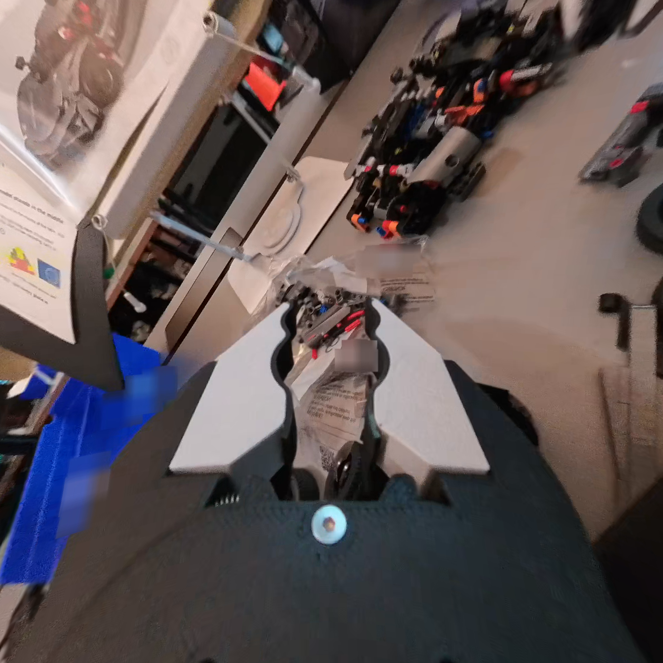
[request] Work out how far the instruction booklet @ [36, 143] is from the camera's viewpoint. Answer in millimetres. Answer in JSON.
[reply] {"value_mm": 251}
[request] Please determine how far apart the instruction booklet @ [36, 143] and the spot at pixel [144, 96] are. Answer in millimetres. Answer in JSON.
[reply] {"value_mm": 113}
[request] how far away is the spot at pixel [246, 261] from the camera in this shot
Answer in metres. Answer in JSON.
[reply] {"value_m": 0.425}
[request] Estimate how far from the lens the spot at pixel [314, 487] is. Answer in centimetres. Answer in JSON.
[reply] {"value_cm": 21.6}
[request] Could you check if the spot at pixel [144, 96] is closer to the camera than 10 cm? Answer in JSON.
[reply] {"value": false}
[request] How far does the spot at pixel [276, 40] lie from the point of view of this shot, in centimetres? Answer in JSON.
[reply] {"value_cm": 288.7}
